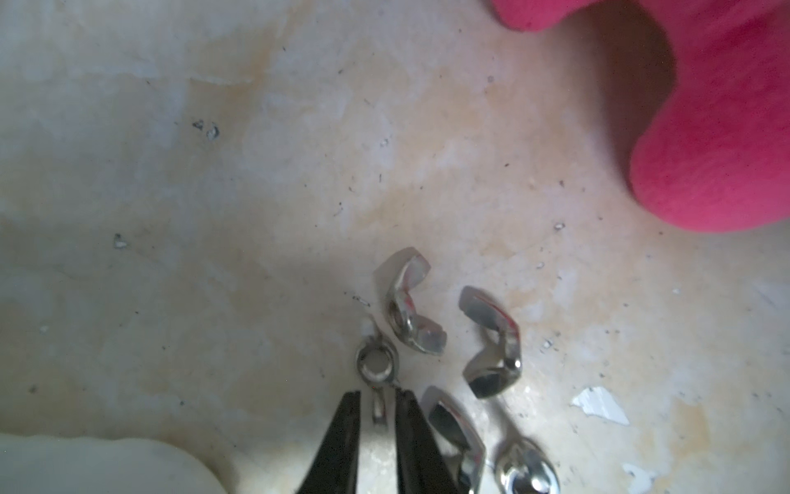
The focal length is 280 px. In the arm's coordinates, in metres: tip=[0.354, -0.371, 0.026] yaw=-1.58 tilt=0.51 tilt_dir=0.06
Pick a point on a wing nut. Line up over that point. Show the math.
Wing nut: at (376, 367)
Spot straight below the gripper: (386, 395)
Offset right in the picture ≈ -0.003 m
Offset up in the picture ≈ 0.010 m
Picture right, in the arm's axes = (cos(yaw), sin(yaw)) = (cos(-1.58), sin(-1.58)) = (-0.009, -1.000)
Picture up, in the arm's axes = (-sin(yaw), cos(yaw)) = (1.000, -0.009)
Move = offset right × picture right + offset up × picture up = -0.003 × (-0.009, -1.000) + 0.010 × (1.000, -0.009) = (0.010, 0.003) m
Goal = tip + move = (0.354, -0.371) + (0.010, 0.003) = (0.364, -0.368) m
Length of the move = √(0.010² + 0.003²) = 0.010 m
Already lined up (within 0.02 m)? 0.010 < 0.02, so yes
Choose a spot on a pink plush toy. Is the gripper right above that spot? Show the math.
Pink plush toy: at (705, 129)
Spot straight below the gripper: (386, 395)
Offset right in the picture ≈ 0.076 m
Offset up in the picture ≈ 0.075 m
Picture right, in the arm's axes = (cos(yaw), sin(yaw)) = (cos(-1.58), sin(-1.58)) = (-0.009, -1.000)
Picture up, in the arm's axes = (-sin(yaw), cos(yaw)) = (1.000, -0.009)
Move = offset right × picture right + offset up × picture up = 0.076 × (-0.009, -1.000) + 0.075 × (1.000, -0.009) = (0.074, -0.077) m
Goal = tip + move = (0.354, -0.371) + (0.074, -0.077) = (0.428, -0.448) m
Length of the move = √(0.074² + (-0.077)²) = 0.107 m
Lined up (within 0.02 m)? 0.107 ≥ 0.02, so no
